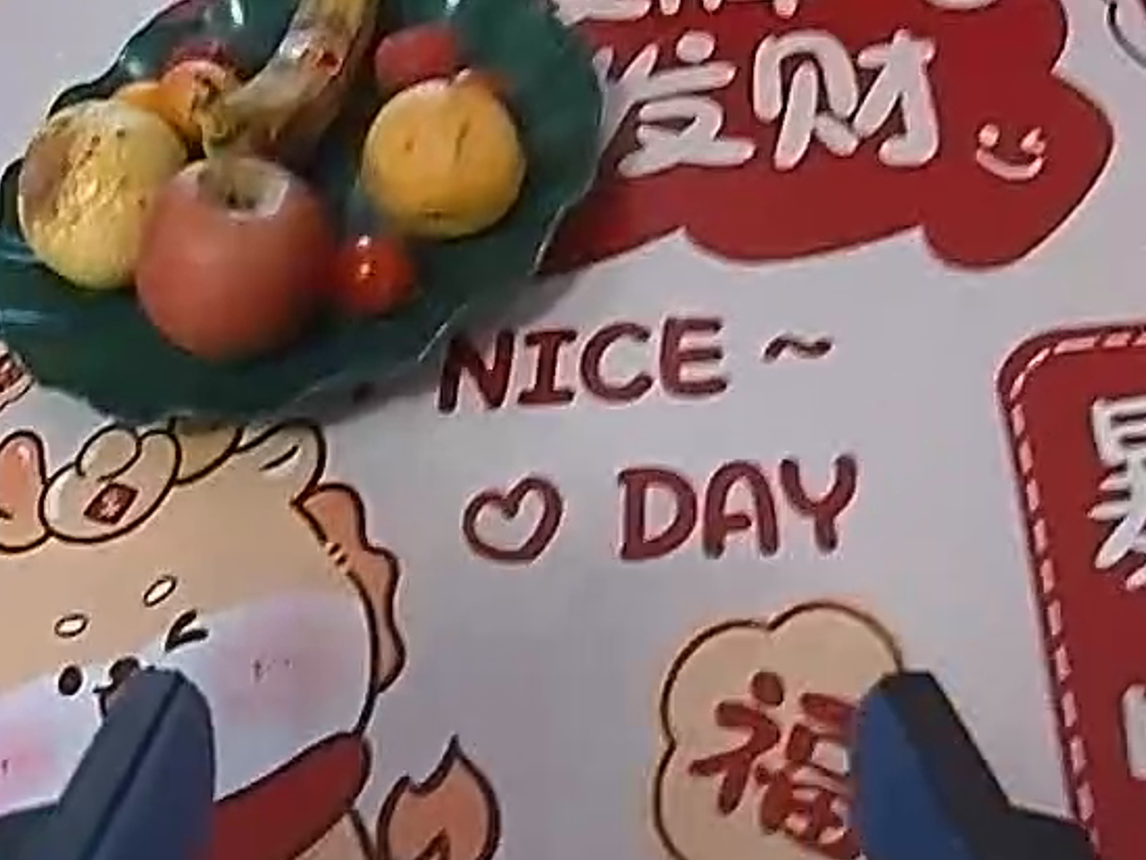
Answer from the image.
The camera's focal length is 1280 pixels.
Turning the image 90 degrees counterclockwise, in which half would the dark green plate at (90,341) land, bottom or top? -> bottom
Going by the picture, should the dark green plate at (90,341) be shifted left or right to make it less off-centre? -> right
